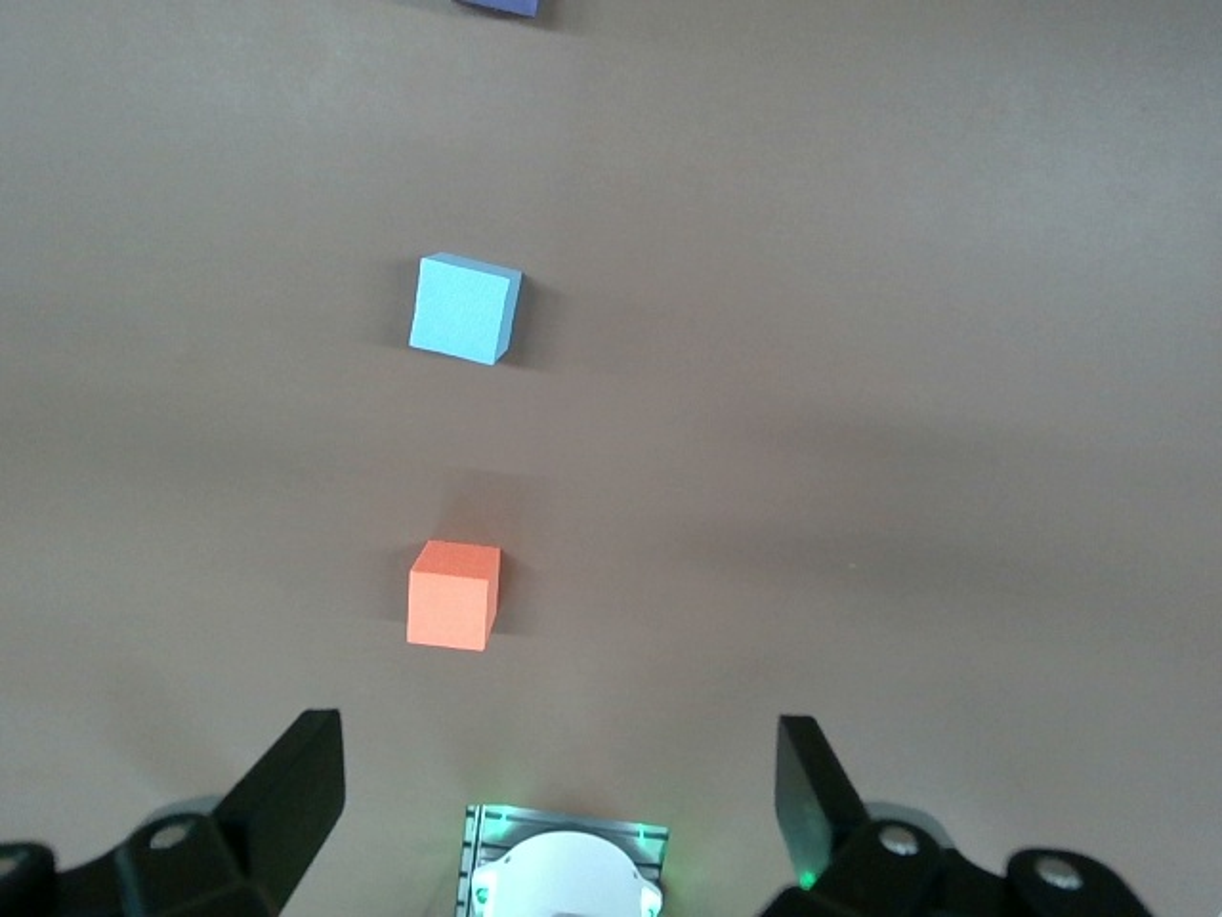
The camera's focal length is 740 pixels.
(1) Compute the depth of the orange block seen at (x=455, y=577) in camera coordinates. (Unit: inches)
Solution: 22.0 in
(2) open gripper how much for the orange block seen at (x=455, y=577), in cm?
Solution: 6.7 cm
